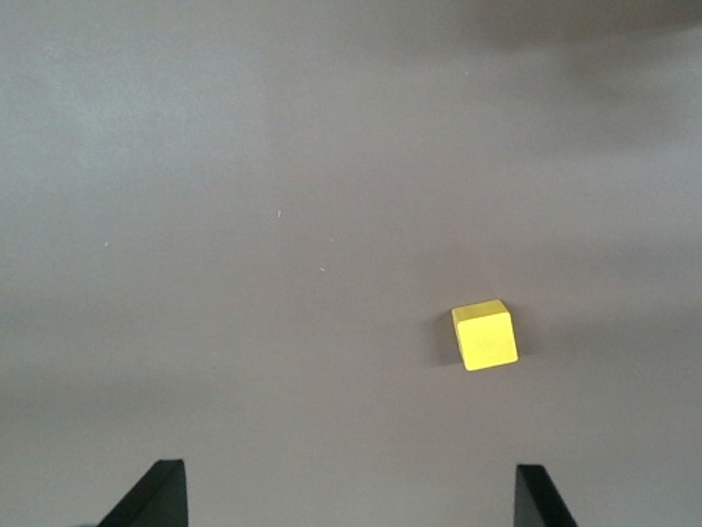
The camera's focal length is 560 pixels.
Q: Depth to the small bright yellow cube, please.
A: 516 mm
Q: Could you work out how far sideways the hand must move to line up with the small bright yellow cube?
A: 95 mm to the right
